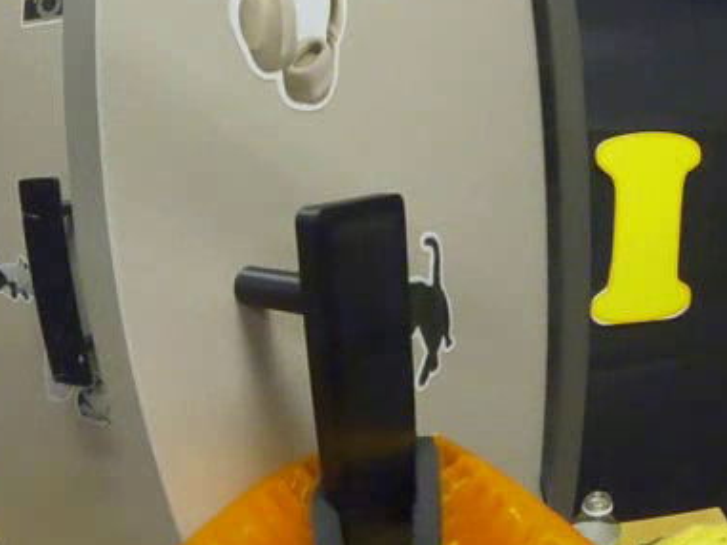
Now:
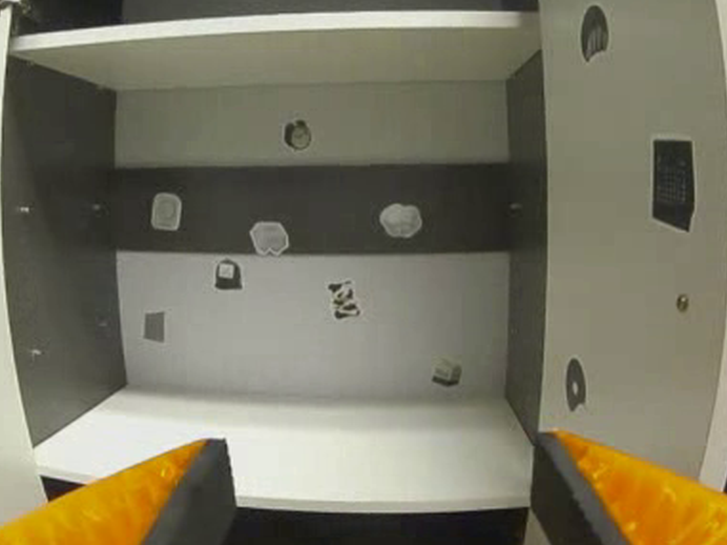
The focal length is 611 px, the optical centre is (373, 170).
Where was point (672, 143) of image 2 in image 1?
moved
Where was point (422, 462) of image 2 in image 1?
hidden
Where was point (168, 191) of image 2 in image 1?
hidden
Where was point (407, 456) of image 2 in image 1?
hidden
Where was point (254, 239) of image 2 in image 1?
hidden
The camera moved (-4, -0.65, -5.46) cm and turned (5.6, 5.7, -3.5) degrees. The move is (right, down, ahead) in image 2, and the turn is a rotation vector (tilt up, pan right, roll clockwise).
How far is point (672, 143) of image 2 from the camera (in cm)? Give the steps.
In image 1: it moved, so can't triangulate
Estimated depth: about 11.2 cm
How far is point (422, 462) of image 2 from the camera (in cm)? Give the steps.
In image 1: hidden, so can't triangulate
Estimated depth: about 26.0 cm
